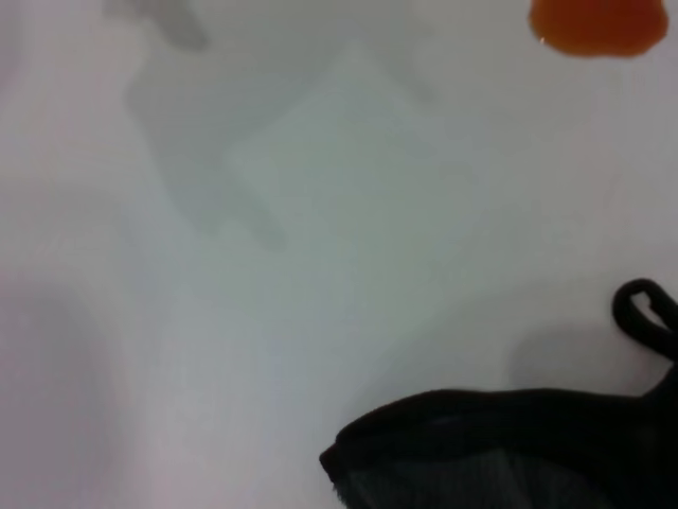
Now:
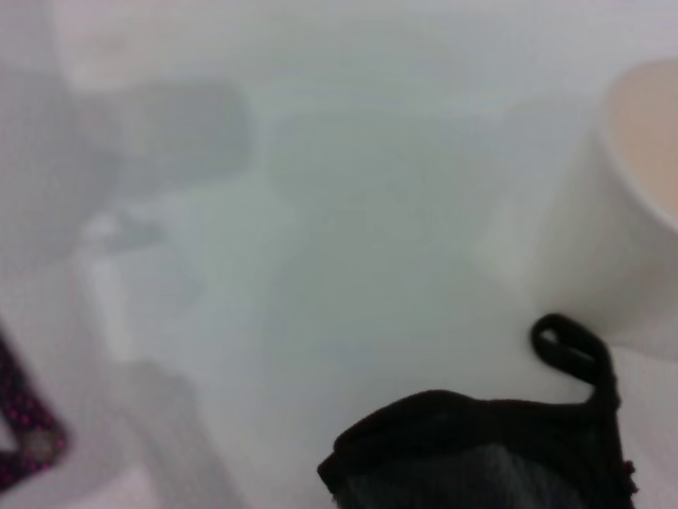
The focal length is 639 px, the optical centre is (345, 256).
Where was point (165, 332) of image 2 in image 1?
out of view
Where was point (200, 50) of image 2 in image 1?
out of view
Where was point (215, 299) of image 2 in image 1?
out of view
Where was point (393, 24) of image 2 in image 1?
out of view
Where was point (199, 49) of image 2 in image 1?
out of view
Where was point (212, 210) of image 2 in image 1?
out of view
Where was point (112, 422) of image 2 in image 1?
out of view
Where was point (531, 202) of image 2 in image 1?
out of view
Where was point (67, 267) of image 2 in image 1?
out of view
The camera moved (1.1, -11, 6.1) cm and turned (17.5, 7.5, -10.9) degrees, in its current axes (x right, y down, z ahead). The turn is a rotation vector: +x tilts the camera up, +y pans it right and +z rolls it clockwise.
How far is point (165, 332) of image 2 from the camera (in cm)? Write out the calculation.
Match in image 1: out of view, so can't triangulate
Depth by eye ≈ 23.0 cm
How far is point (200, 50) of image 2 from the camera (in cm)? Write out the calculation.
Match in image 1: out of view, so can't triangulate
Depth by eye ≈ 29.5 cm
